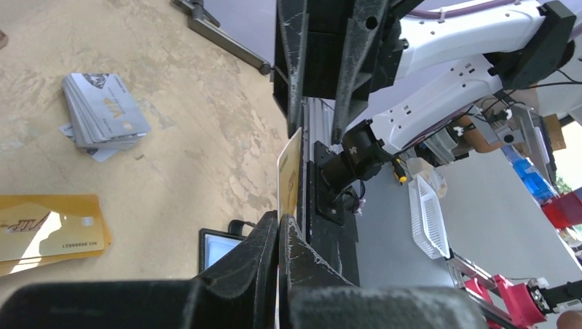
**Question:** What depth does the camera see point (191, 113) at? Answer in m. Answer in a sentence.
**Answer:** The distance from the camera to point (191, 113) is 0.484m.

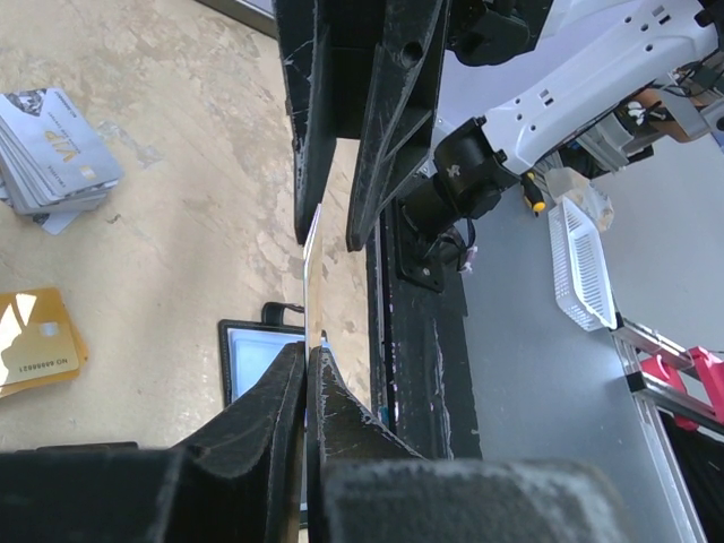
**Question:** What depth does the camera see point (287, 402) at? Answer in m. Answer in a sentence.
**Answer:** The distance from the camera to point (287, 402) is 0.097m.

